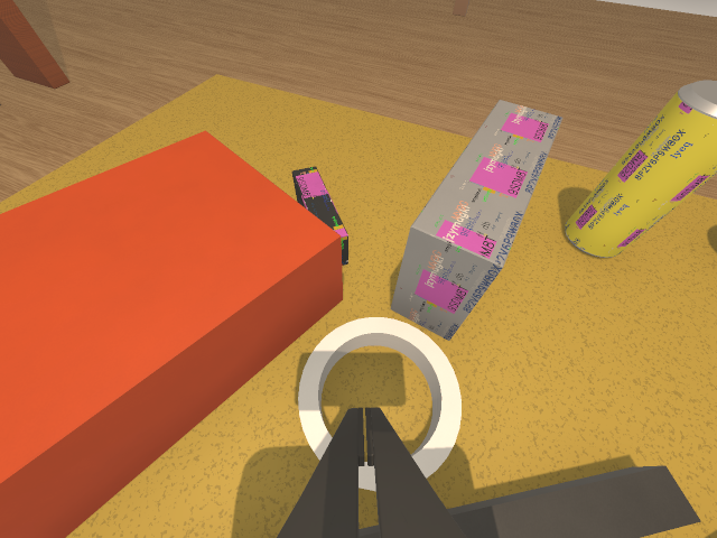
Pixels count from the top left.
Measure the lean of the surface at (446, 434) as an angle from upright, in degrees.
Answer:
90°
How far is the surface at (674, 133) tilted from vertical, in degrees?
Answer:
0°
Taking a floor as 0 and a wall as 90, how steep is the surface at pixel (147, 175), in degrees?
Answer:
0°
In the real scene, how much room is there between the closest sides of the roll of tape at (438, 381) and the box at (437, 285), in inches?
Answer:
0.6 inches
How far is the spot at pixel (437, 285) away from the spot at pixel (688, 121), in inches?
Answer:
7.5 inches
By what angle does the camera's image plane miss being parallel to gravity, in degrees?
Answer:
55°
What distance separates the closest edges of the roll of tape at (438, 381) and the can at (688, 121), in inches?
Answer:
7.4 inches
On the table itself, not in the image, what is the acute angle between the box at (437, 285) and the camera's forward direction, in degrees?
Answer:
29°
